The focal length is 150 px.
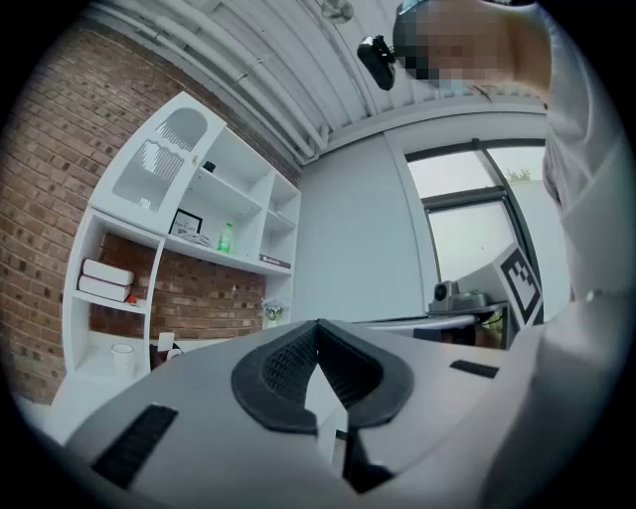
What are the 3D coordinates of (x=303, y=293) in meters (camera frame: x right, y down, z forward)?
(-0.093, 0.367, 1.196)

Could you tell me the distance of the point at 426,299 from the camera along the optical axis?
2.407 feet

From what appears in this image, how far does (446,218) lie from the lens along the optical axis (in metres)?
1.011

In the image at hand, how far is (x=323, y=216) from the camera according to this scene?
4.411ft

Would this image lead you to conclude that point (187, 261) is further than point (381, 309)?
No

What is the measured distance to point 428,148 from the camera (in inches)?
48.80

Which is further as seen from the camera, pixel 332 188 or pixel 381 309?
pixel 332 188

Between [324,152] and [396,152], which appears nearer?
[396,152]

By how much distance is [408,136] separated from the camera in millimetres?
1183

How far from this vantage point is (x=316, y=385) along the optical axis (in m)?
0.608

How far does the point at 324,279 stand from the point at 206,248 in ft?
2.736

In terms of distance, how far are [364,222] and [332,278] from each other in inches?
19.63

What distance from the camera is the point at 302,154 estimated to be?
4.863 ft

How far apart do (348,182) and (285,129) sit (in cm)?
76.4

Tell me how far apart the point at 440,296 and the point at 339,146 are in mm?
1818

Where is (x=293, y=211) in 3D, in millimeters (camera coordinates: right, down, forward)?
(-158, -282, 1089)

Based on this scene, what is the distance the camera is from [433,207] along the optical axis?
1.074m

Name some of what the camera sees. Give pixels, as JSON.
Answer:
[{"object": "window", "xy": [467, 234]}]
